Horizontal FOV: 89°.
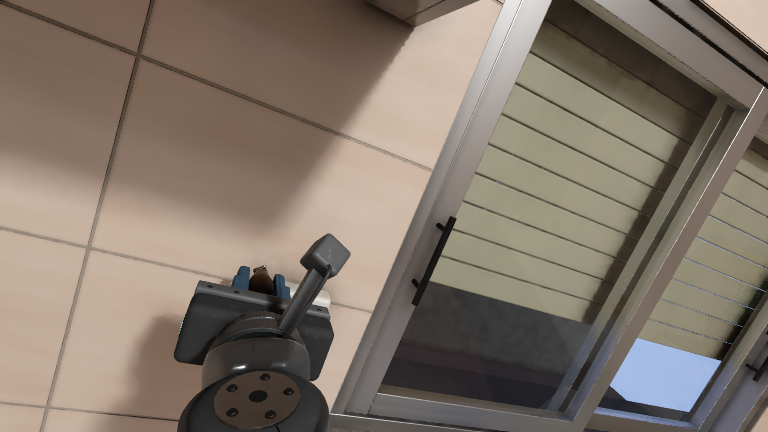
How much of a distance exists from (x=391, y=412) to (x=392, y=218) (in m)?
0.327

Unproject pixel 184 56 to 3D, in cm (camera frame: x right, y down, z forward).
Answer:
(-19.7, -15.8, 38.9)

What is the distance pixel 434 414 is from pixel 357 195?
0.403 m

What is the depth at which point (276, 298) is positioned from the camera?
13.28 inches

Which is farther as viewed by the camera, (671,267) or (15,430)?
(671,267)

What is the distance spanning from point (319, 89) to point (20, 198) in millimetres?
315

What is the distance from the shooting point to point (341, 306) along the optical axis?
520mm

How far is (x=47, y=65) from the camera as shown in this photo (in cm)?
36.2

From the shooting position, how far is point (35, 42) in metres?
0.355

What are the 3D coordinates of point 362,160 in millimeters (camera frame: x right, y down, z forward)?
(-26, -66, 468)

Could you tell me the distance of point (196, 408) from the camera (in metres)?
0.189

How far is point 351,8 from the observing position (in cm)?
41.6

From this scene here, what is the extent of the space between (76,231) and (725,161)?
921mm

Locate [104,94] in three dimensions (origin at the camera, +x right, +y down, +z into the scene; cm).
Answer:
(-27.0, -11.8, 38.0)

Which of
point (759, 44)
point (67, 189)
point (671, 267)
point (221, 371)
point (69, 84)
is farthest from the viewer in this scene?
point (671, 267)

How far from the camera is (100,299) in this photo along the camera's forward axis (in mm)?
436

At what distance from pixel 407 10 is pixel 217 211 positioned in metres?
0.294

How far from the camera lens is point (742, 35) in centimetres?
56.5

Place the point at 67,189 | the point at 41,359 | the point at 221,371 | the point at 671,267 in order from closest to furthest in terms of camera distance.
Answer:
the point at 221,371 → the point at 67,189 → the point at 41,359 → the point at 671,267

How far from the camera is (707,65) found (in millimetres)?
580

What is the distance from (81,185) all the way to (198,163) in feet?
0.370

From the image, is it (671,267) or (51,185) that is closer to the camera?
(51,185)

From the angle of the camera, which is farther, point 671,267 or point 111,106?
point 671,267
